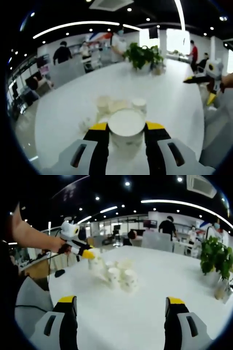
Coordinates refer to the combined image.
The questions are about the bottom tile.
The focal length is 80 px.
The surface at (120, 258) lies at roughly 70.6 centimetres from the camera.
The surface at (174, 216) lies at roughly 312.4 centimetres from the camera.
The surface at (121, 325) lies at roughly 17.6 centimetres from the camera.
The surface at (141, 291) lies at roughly 31.2 centimetres from the camera.
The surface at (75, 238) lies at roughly 28.4 centimetres from the camera.
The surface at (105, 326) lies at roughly 17.1 centimetres from the camera.
